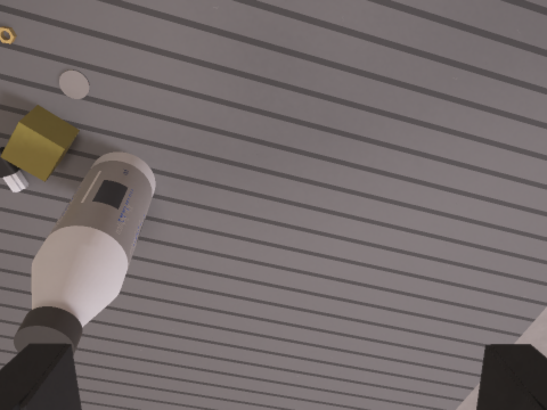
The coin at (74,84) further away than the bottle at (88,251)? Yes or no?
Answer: yes
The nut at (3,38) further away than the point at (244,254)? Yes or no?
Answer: no
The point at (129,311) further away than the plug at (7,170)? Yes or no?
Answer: yes
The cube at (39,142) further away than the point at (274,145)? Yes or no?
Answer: no
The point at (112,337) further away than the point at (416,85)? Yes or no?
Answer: yes
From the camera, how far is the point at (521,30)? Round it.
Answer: 12 inches
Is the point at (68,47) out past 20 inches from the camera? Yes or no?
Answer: no
